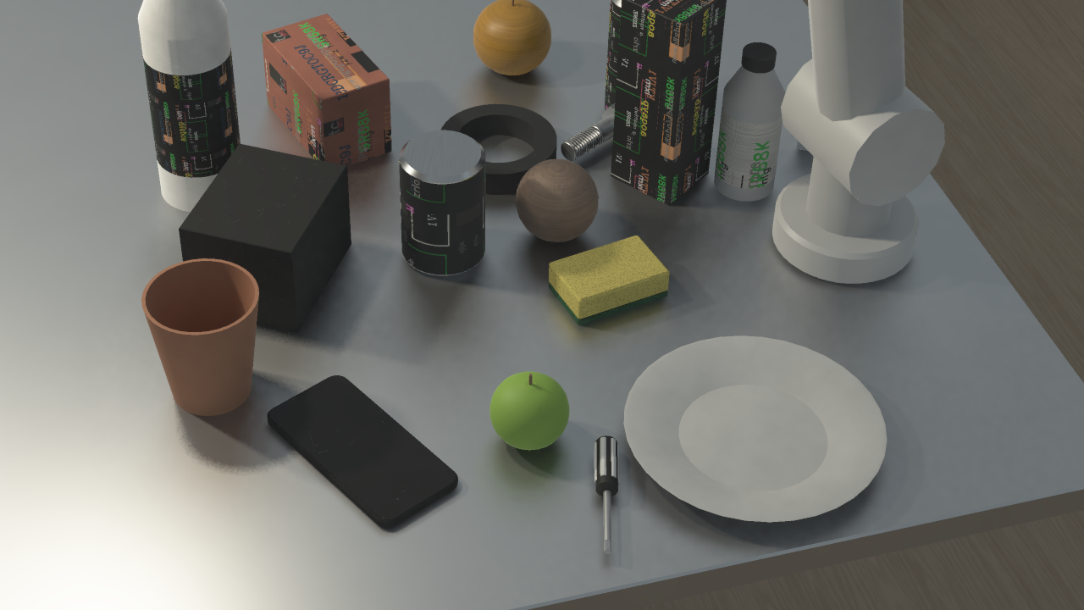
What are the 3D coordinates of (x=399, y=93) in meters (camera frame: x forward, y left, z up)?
(1.869, 0.141, 0.209)

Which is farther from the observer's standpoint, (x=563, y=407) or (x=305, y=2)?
(x=305, y=2)

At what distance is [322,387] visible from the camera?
1541 millimetres

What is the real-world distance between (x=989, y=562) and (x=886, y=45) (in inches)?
39.43

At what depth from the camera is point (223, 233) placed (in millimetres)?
1559

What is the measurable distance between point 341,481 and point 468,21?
2.195 ft

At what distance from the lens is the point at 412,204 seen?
1.617 metres

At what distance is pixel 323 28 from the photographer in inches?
70.90

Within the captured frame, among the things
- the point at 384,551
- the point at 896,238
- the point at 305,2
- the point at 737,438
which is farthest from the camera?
the point at 305,2

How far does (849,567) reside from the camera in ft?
7.610

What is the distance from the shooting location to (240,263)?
156.8 centimetres

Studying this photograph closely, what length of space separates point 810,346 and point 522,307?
0.249m

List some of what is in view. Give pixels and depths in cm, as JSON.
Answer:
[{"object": "box", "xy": [274, 228], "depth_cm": 156.6}, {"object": "ball", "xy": [556, 200], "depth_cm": 165.0}]

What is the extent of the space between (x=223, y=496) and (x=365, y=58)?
0.491 m

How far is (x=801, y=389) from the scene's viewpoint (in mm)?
1555

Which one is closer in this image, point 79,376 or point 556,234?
point 79,376

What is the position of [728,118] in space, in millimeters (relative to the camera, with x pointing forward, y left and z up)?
(1706, -168, 168)

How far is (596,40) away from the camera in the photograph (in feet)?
6.393
